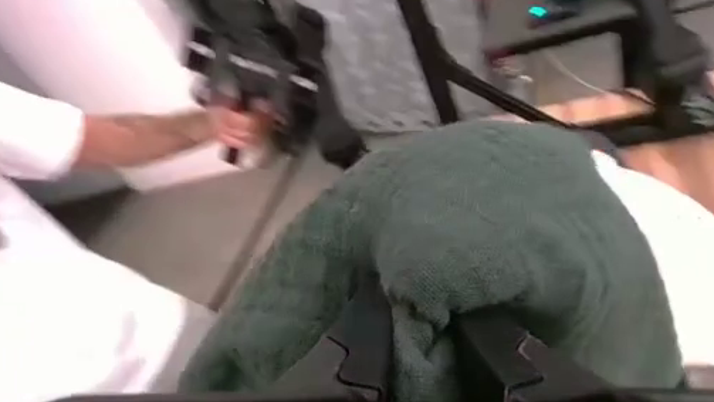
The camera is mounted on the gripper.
Not the pixel distance, the real one: how far is the cloth @ (481, 232) from the green garment @ (425, 334), in cm? Just the number.
2.3
How much distance lies between the point at (321, 290) and the point at (515, 284), point to point, in cm? Just the number.
4.3
Which is farther away in this picture, the point at (321, 290) or the green garment @ (425, 334)?
point at (321, 290)
What distance separates the cloth @ (481, 232) from the camera, in cm? Just the number.
9.0
Depth estimate for the point at (383, 289), please. Use cm. Just the number.
8.9
